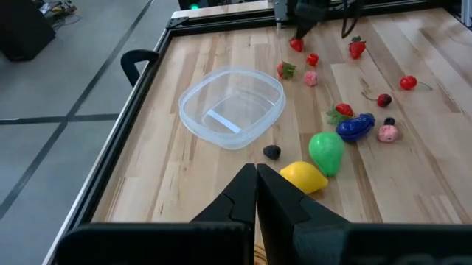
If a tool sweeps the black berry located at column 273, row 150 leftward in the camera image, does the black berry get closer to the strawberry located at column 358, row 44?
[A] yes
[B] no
B

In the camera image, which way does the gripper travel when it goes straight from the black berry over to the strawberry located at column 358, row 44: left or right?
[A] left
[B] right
B

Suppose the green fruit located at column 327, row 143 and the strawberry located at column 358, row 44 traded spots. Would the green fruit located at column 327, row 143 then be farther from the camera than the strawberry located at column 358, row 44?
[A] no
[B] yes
B

